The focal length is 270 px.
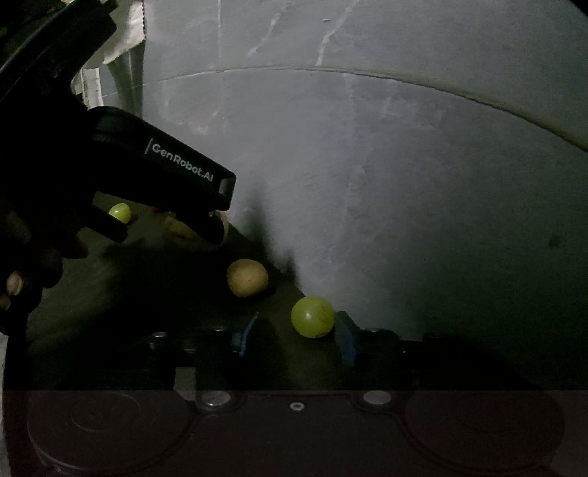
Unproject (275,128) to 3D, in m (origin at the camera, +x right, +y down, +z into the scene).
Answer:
(-0.014, -0.076, 0.156)

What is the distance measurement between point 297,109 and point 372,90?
0.167 ft

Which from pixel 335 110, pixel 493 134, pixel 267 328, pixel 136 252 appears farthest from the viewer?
pixel 136 252

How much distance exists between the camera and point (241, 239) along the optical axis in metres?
0.245

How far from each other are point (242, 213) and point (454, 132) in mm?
193

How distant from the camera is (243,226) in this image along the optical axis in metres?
0.249

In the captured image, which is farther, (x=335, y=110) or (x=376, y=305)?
(x=376, y=305)

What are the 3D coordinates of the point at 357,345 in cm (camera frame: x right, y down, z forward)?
(2.0, 3.2, 8.9)

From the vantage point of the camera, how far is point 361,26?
0.082 metres

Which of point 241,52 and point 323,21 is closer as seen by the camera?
point 323,21

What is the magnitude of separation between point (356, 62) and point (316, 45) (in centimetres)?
2.6

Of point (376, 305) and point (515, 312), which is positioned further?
point (376, 305)

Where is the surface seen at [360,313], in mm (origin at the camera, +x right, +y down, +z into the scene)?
(38, 37, 160)

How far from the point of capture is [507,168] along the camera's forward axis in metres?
0.066

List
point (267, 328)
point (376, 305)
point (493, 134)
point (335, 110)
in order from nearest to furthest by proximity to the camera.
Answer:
point (493, 134), point (335, 110), point (376, 305), point (267, 328)

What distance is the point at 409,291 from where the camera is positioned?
123mm

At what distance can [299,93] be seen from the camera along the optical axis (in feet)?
0.419

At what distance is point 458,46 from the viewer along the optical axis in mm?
59

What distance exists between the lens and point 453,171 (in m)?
0.084

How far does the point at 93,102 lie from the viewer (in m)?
0.510

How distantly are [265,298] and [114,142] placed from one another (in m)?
0.139

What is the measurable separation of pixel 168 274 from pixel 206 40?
0.205 metres

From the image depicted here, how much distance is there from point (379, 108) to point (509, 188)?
0.059m
